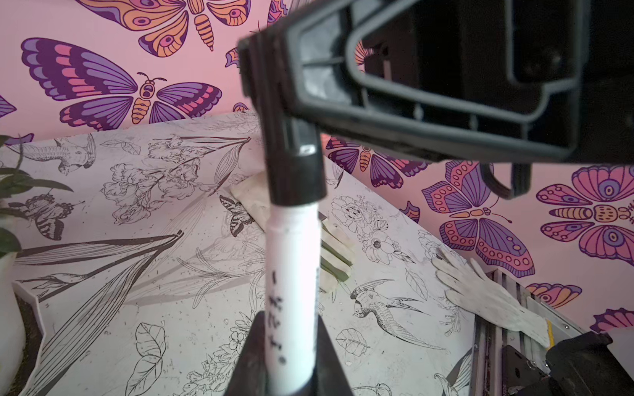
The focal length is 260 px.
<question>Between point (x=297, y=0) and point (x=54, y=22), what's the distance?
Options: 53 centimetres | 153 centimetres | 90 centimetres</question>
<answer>53 centimetres</answer>
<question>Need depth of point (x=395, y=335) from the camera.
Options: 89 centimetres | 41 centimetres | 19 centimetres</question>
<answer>41 centimetres</answer>
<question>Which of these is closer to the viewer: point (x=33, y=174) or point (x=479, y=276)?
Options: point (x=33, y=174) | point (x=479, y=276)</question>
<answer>point (x=33, y=174)</answer>
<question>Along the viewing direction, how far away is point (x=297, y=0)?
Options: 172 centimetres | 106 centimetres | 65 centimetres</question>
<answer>65 centimetres</answer>
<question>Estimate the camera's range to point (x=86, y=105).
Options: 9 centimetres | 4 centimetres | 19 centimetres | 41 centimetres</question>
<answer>41 centimetres</answer>
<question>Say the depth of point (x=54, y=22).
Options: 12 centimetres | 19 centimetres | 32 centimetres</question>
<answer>32 centimetres</answer>
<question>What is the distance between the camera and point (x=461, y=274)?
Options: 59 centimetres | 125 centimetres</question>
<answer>59 centimetres</answer>
